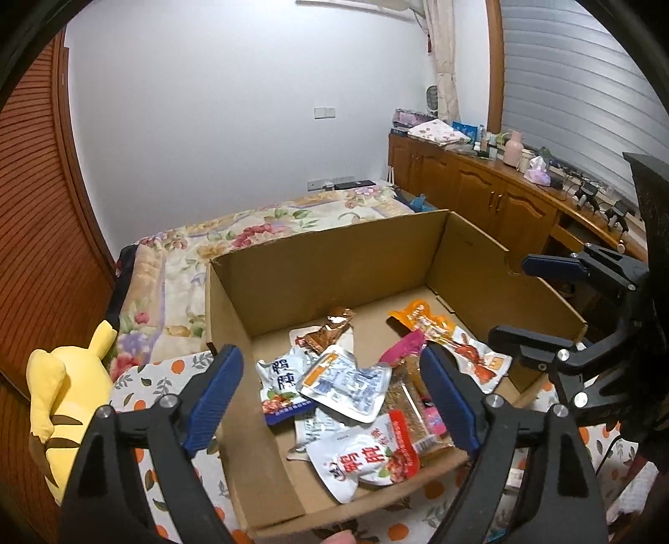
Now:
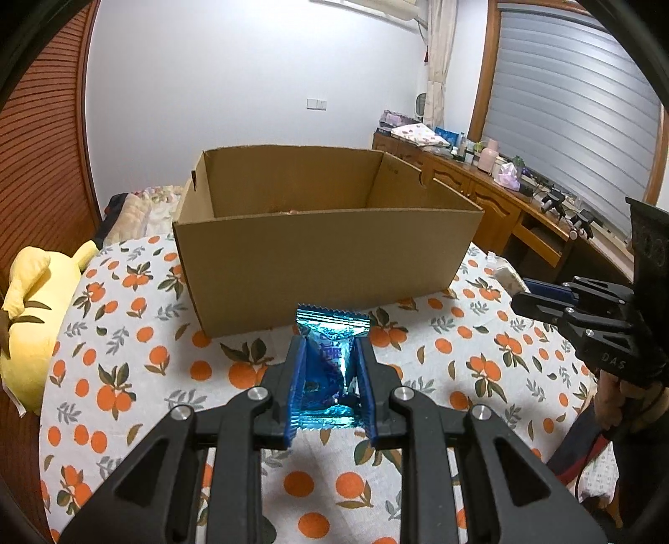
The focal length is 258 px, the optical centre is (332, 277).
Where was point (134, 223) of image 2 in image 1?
[149, 284]
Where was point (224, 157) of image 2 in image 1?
[243, 260]
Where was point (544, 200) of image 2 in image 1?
[577, 194]
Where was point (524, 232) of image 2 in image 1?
[561, 232]
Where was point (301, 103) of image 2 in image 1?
[309, 113]
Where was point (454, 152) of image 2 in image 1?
[477, 147]
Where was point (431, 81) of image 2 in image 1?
[440, 73]
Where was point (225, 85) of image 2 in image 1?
[224, 106]
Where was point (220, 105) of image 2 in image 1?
[222, 128]
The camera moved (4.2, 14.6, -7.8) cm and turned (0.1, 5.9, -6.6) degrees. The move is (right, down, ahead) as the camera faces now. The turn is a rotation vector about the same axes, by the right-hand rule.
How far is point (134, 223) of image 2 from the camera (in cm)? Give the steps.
In image 1: (149, 284)
Lens distortion: too large to triangulate
Depth ≈ 69.9 cm
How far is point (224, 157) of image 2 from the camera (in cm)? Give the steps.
In image 1: (243, 260)
Lens distortion: too large to triangulate
Depth ≈ 31.8 cm
